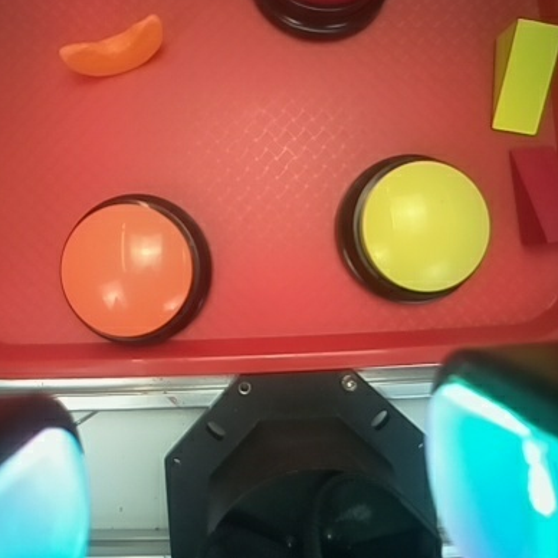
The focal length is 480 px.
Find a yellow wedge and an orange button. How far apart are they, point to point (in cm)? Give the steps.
Yellow wedge: pixel (527, 76), depth ≈ 28.4 cm
Orange button: pixel (128, 269), depth ≈ 24.6 cm
Difference in the image plane ≈ 26.1 cm
Depth difference = 28.4 − 24.6 = 3.8 cm
Straight-line distance = √(difference in the image plane² + depth difference²) = √(26.1² + 3.8²) = 26.4 cm
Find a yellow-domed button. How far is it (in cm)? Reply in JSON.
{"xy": [419, 227], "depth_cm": 25.0}
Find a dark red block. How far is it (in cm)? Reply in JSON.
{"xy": [548, 197], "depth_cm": 28.2}
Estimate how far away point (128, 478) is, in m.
0.276
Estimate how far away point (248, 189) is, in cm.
28.7
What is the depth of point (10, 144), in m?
0.284
